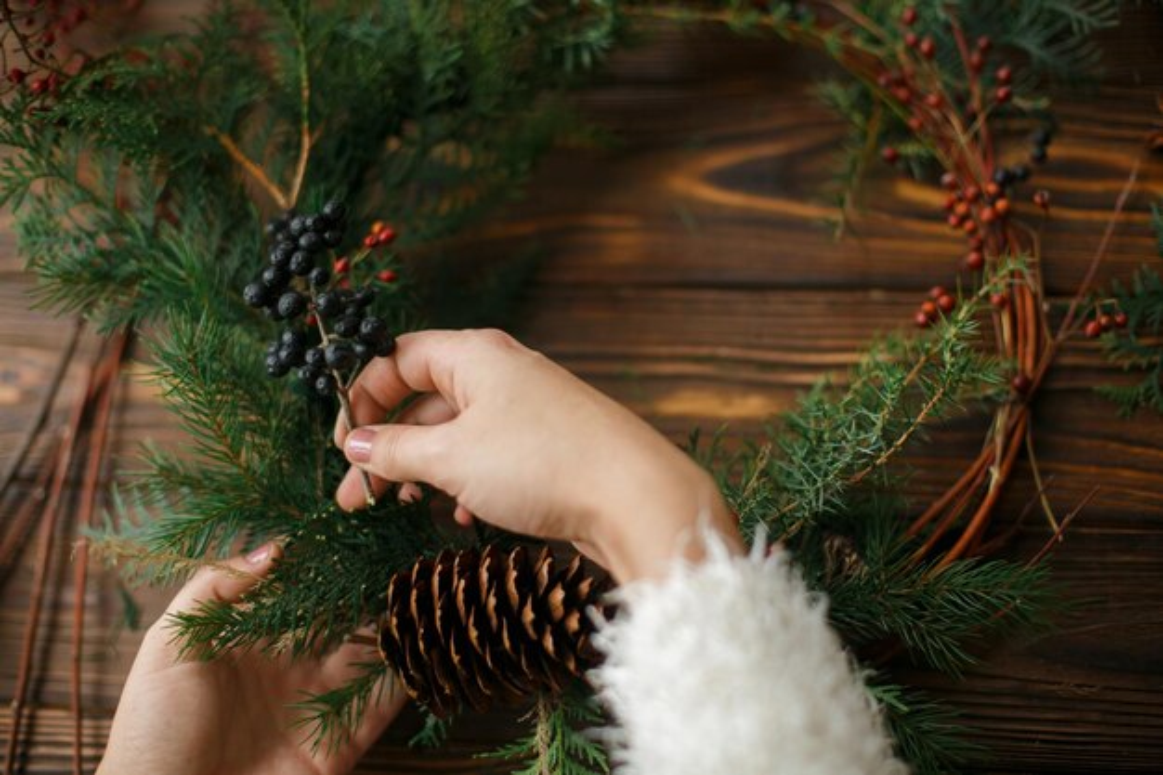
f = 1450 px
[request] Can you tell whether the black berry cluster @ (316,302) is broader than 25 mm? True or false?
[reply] True
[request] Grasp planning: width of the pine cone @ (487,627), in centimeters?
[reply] 5.7 cm
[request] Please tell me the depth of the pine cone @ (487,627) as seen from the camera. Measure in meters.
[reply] 0.543 m
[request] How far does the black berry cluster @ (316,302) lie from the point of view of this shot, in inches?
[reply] 22.1 in
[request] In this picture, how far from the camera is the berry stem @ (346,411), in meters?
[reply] 0.570 m
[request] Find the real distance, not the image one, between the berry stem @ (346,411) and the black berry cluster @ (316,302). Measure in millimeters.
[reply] 45 mm
